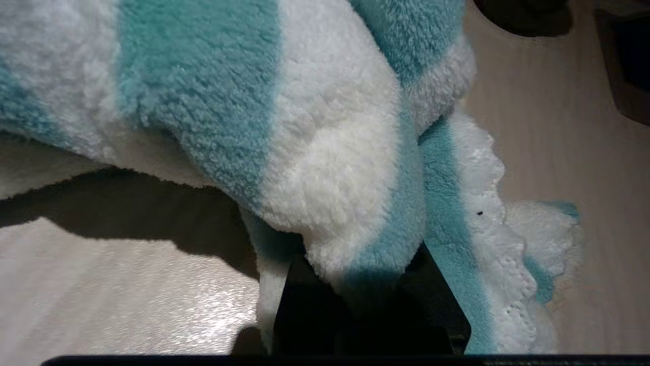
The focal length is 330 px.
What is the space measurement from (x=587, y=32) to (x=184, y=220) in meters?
0.34

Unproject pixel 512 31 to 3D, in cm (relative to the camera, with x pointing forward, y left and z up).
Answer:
(24.5, -14.2, 11.7)

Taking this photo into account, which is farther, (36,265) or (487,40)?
(487,40)

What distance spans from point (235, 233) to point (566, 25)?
317 mm

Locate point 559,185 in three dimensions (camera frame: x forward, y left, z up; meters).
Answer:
(0.188, -0.137, 0.000)

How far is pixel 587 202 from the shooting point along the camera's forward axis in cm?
18.7

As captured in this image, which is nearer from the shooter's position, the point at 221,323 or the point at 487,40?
the point at 221,323

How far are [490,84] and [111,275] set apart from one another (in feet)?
0.77

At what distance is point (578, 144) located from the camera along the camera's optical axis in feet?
0.69

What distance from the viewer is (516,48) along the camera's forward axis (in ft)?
0.79

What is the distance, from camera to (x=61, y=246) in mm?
115

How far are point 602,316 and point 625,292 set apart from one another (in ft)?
0.08

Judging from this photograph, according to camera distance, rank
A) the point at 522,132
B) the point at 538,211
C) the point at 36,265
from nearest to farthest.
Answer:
1. the point at 36,265
2. the point at 538,211
3. the point at 522,132

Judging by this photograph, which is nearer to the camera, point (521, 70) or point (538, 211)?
point (538, 211)

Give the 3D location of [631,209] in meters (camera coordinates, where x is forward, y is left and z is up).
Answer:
(0.193, -0.184, -0.015)

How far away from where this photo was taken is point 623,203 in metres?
0.19

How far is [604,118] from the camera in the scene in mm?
228

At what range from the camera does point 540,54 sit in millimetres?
246

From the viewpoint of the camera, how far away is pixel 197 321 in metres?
0.11

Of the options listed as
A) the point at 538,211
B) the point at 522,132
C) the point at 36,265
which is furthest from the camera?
the point at 522,132

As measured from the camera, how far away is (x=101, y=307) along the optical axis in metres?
0.11
